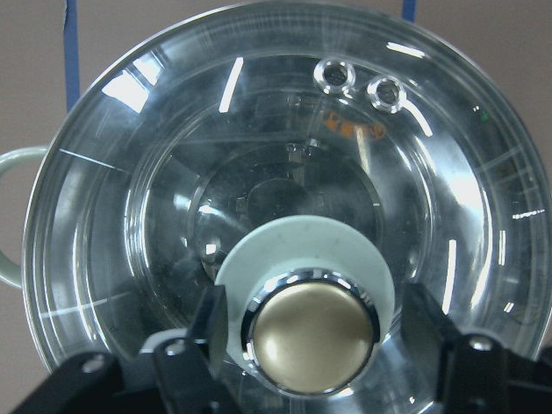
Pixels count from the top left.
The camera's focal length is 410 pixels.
**Given the spot at pixel 484,305 and the spot at pixel 80,60, return the one closer to the camera.**
The spot at pixel 484,305 is the nearer one.

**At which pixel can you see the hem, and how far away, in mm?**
I don't see the hem anywhere in the frame.

**Give a pixel on the knob, and its distance along the optical axis in mm.**
312,340, 129 mm

**What's the camera's distance to the spot at pixel 90,53?**
Close to 295 mm.

